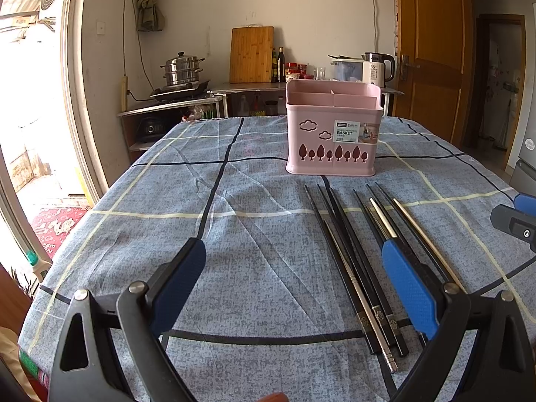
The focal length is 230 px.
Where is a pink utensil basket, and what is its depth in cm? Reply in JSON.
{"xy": [333, 118], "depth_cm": 31.3}
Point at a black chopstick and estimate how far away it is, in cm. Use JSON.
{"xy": [370, 337], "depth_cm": 12.9}
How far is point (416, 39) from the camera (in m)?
1.177
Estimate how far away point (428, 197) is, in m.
0.289
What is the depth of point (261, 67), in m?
1.466
